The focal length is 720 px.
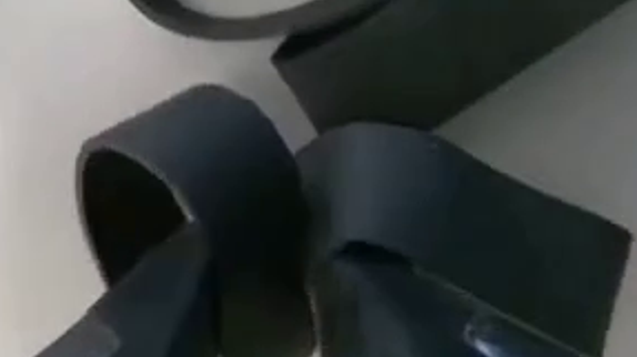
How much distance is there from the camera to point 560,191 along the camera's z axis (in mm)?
123

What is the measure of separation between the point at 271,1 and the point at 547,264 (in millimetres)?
58

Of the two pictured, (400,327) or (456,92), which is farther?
(456,92)

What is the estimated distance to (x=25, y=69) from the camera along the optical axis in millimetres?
123

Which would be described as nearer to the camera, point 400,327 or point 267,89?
point 400,327

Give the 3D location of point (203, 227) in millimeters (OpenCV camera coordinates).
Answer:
(-15, 6, 90)

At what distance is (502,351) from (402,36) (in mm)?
47

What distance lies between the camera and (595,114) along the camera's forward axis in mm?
120

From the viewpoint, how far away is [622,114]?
4.71 inches

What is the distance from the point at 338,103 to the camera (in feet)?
0.347

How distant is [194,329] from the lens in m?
0.074

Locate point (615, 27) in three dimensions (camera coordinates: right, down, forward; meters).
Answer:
(0.044, -0.023, 0.116)

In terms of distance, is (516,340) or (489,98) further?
(489,98)

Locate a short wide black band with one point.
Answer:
[187, 162]

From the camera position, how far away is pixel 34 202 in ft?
0.425

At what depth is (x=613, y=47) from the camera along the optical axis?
0.117 metres

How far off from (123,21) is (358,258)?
0.196 feet

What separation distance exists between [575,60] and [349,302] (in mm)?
58
